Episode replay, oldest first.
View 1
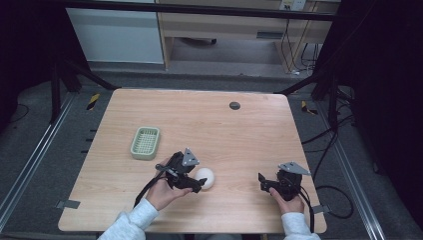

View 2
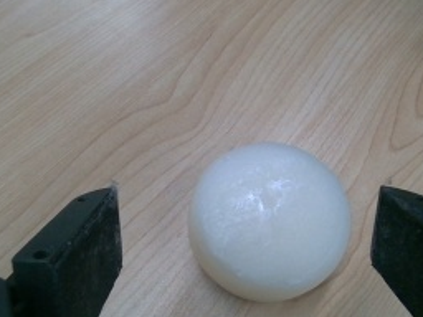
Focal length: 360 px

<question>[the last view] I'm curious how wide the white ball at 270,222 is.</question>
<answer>6.2 centimeters</answer>
